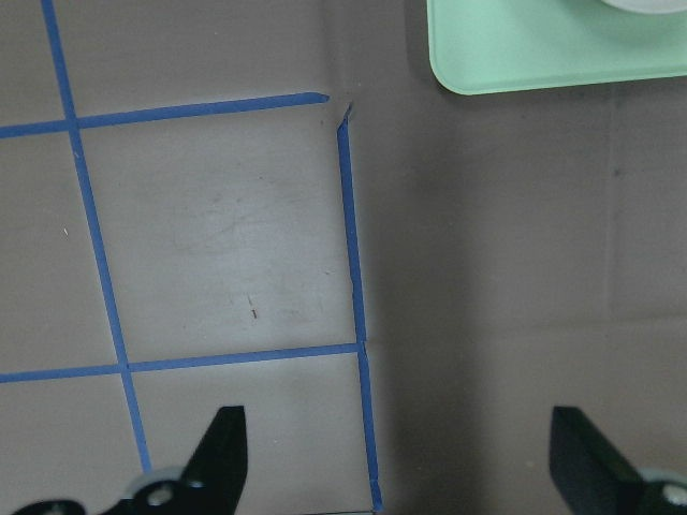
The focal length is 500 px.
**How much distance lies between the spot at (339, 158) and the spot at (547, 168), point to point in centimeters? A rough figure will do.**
19cm

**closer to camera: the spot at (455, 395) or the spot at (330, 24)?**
The spot at (330, 24)

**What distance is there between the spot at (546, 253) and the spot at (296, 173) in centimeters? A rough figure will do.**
24cm

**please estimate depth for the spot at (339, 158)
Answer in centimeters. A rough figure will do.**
45cm

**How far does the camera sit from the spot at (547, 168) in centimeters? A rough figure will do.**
45cm

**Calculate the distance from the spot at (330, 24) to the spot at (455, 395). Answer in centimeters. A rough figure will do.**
36cm

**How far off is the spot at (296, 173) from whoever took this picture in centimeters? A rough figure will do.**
45cm

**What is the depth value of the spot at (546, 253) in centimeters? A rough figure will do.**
47cm

